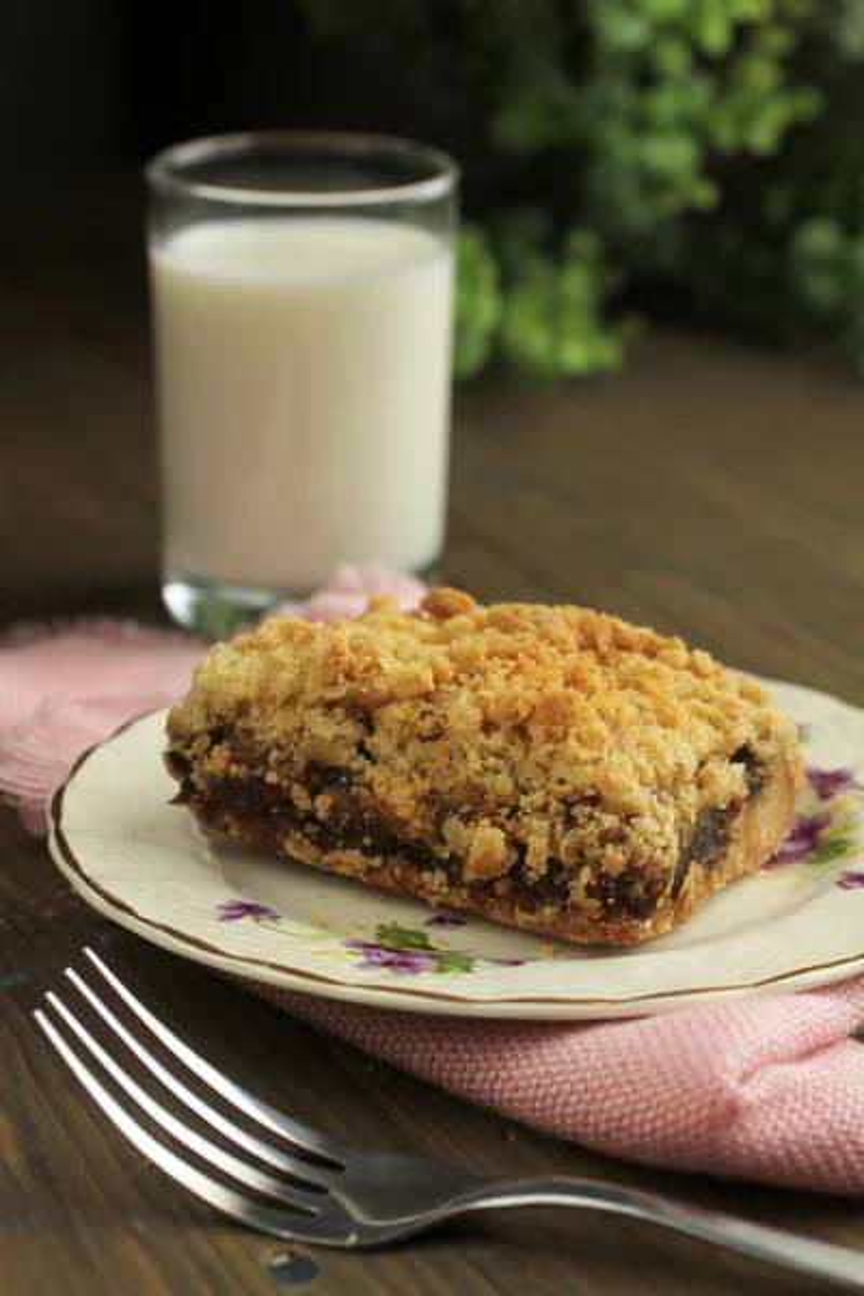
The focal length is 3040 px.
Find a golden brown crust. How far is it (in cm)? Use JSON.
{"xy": [493, 759], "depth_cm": 45.8}
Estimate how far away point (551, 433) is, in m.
0.77
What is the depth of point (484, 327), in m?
0.78
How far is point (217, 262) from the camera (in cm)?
60.2
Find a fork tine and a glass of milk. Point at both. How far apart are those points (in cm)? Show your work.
Fork tine: at (193, 1173), depth ≈ 41.2 cm
Glass of milk: at (299, 361), depth ≈ 60.2 cm
Difference in the image plane ≈ 12.8 cm
Depth difference = 60.2 - 41.2 = 19.0 cm
Distance = √(difference in the image plane² + depth difference²) = √(12.8² + 19.0²) = 22.9 cm
